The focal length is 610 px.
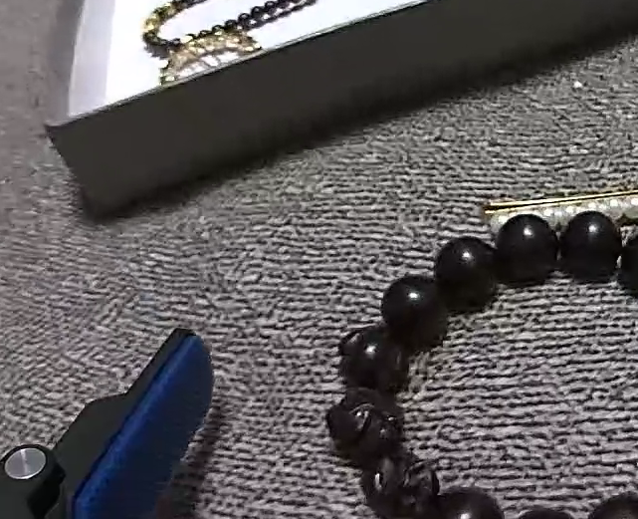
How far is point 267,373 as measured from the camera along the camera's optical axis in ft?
0.441

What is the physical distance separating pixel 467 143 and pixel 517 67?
3.8cm

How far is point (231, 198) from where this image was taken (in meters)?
0.167

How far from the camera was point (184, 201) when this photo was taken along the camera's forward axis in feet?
0.563

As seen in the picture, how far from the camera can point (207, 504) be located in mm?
117

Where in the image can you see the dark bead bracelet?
(533, 404)

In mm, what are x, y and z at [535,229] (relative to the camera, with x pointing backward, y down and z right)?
(-130, -6, 48)

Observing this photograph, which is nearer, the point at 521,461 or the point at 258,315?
the point at 521,461

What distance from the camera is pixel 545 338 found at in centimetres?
12.3

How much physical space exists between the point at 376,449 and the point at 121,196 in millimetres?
107

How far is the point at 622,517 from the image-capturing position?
0.296 ft

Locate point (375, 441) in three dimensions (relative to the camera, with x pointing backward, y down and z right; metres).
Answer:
(-0.111, 0.034, 0.010)

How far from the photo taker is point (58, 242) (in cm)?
17.2

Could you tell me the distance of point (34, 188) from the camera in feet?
0.626

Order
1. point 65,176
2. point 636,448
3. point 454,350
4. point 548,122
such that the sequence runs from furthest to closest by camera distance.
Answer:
point 65,176, point 548,122, point 454,350, point 636,448

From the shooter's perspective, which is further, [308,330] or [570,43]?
[570,43]

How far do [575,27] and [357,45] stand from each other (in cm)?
7.3

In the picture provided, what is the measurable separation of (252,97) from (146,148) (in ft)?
0.109
